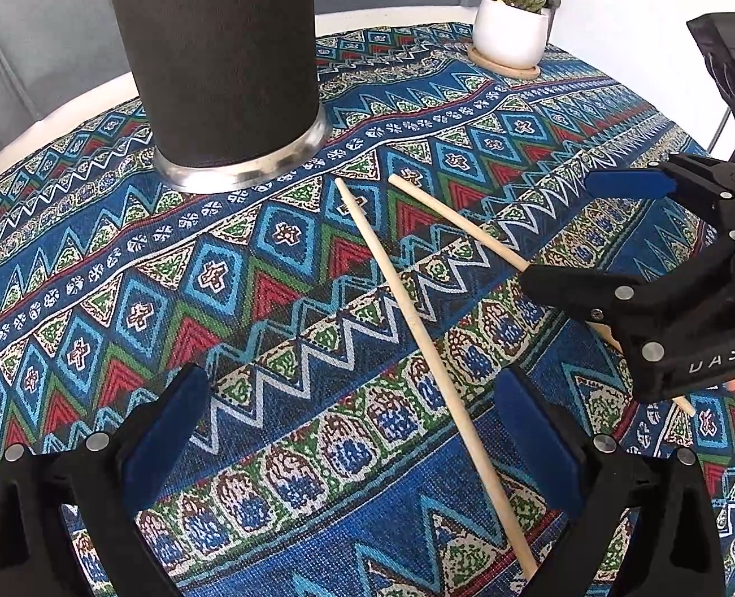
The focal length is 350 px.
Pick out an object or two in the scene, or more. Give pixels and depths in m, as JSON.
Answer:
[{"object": "patterned cloth", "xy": [249, 312], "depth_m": 0.129}, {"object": "black holder", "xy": [220, 39], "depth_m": 0.107}, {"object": "potted cactus", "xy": [511, 22], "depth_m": 0.229}]

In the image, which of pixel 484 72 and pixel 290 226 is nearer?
pixel 290 226

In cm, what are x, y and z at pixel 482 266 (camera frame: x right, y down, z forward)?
(5.0, -1.3, 14.6)

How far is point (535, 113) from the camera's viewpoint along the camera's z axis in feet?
0.730

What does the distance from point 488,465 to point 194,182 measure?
0.618 feet

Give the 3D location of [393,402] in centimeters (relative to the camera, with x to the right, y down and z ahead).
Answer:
(0.9, 3.5, 11.4)

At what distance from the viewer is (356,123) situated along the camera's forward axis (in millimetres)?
200

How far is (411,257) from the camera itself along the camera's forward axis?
146mm

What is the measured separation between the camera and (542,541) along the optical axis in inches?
3.43

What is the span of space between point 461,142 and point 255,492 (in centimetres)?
21.3

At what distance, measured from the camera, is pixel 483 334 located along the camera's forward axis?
0.423ft

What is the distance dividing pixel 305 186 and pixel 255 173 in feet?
0.094

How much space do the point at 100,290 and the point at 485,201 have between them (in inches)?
7.80

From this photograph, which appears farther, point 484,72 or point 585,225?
point 484,72

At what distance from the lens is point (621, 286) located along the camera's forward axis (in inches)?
3.69

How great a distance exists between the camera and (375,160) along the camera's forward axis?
18.0 cm

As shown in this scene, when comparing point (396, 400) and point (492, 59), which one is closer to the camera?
point (396, 400)

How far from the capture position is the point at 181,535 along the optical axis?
8.3cm
